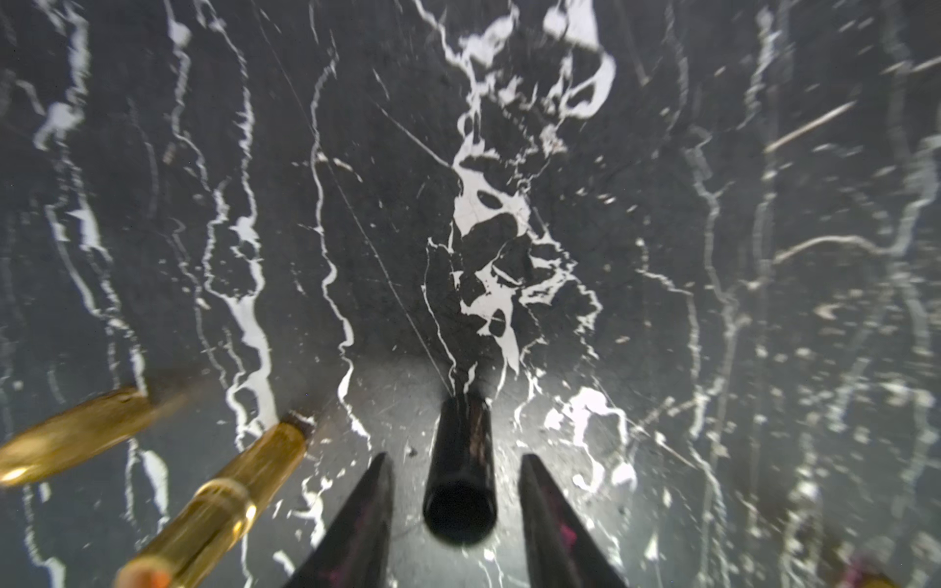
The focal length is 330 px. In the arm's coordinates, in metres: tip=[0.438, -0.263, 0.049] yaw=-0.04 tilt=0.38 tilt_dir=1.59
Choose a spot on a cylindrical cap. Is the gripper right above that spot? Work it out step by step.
Cylindrical cap: at (460, 474)
Spot straight below the gripper: (460, 473)
Gap right in the picture ≈ 0.000 m
Gap up in the picture ≈ 0.003 m
Picture right, in the arm's axes = (cos(yaw), sin(yaw)) = (cos(-0.04), sin(-0.04)) = (0.999, -0.040)
Picture up, in the arm's axes = (-sin(yaw), cos(yaw)) = (0.040, 0.999)
Move = gap right * picture right + gap up * picture up = 0.000 * (0.999, -0.040) + 0.003 * (0.040, 0.999) = (0.000, 0.003) m
Goal = tip + move = (0.438, -0.263) + (0.000, 0.003) = (0.438, -0.260) m
Distance to move = sqrt(0.000^2 + 0.003^2) = 0.003 m
Lined up (within 0.02 m)? 0.003 < 0.02, so yes
